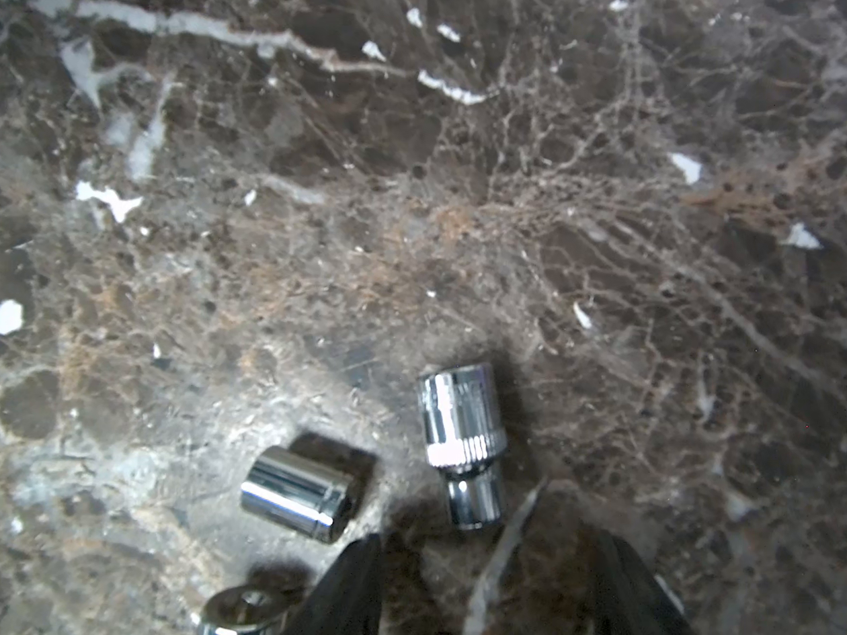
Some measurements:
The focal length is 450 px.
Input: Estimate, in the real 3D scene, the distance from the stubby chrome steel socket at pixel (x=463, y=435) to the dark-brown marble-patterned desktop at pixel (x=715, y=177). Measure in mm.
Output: Roughly 78 millimetres
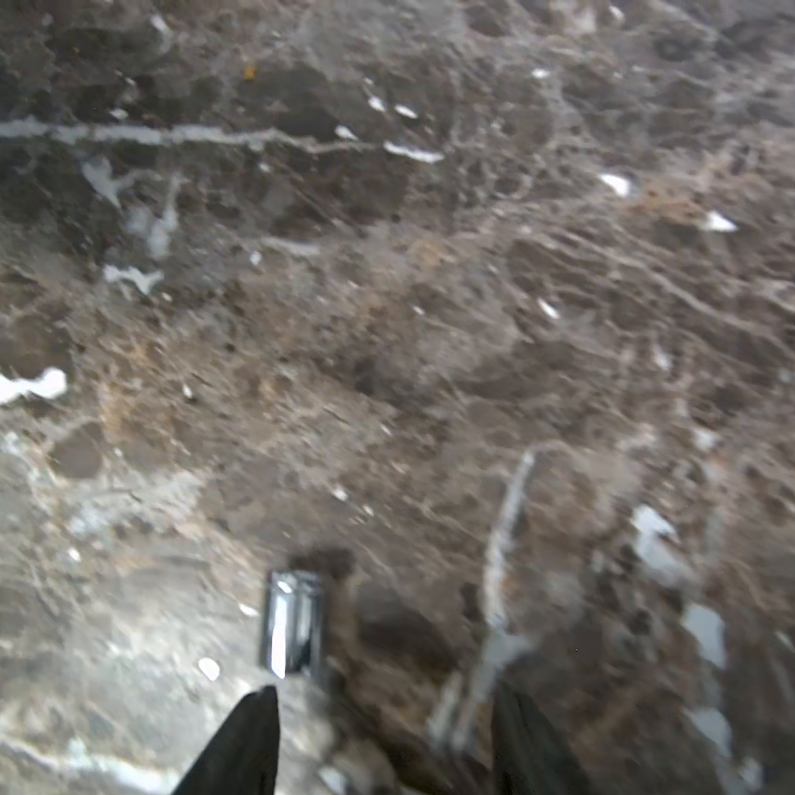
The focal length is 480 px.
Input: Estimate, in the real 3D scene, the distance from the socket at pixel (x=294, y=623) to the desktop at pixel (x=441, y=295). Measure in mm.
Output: Roughly 88 millimetres
